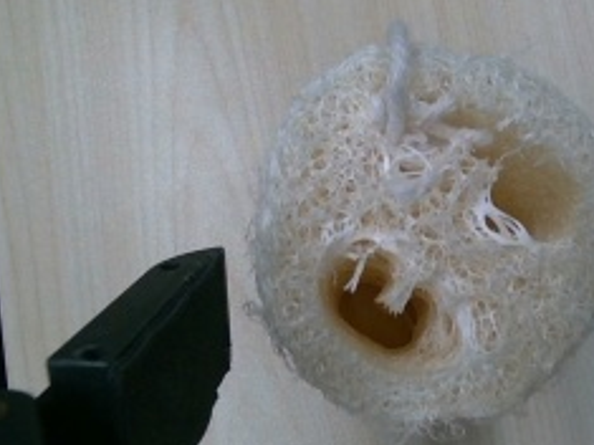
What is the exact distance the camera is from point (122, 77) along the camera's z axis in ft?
0.611

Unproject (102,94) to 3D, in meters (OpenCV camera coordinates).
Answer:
(-0.060, -0.040, 0.187)

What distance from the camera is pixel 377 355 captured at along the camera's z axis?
8.5 centimetres

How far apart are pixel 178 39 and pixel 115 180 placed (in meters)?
0.049

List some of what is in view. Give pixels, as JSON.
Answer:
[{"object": "sponge", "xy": [436, 264]}]

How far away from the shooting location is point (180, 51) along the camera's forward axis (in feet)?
0.604

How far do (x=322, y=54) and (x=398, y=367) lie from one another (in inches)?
4.67

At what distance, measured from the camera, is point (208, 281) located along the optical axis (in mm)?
91

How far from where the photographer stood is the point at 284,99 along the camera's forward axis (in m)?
0.175

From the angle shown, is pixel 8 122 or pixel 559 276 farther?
pixel 8 122

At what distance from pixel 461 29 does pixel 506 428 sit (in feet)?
0.400

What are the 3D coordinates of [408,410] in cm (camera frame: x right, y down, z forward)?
(1.7, 2.9, 8.3)

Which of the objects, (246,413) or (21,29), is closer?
(246,413)

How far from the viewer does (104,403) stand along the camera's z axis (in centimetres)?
6.6

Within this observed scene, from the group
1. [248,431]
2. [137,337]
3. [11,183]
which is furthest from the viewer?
[11,183]

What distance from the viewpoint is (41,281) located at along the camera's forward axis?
18.1cm

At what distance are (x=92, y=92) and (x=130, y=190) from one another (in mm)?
35

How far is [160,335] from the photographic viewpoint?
0.246 feet
